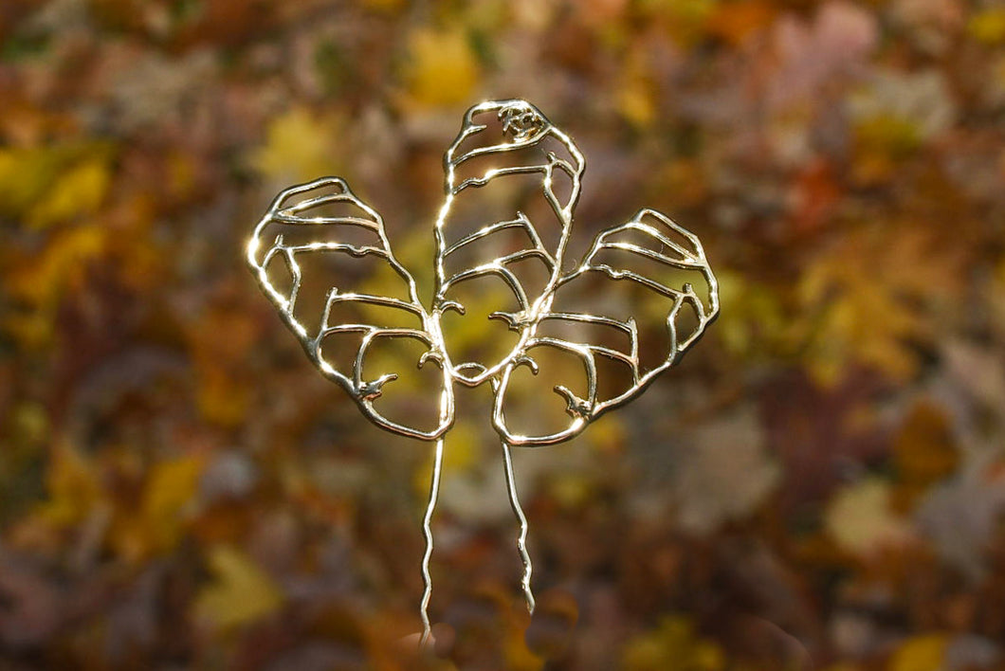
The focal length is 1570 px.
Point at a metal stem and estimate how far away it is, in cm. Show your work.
Location: (429, 531)
Endpoints: (421, 647), (443, 391)
Span in pixels = sqrt((443 - 421)**2 + (647 - 391)**2) = 257 px
Actual span ~ 4.3 cm
Depth = focal length * actual span / span in pixels = 1570 * 4.3 / 257 = 26.3 cm
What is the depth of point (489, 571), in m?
0.391
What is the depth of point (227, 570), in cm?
38.1
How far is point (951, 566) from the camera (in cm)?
38.6
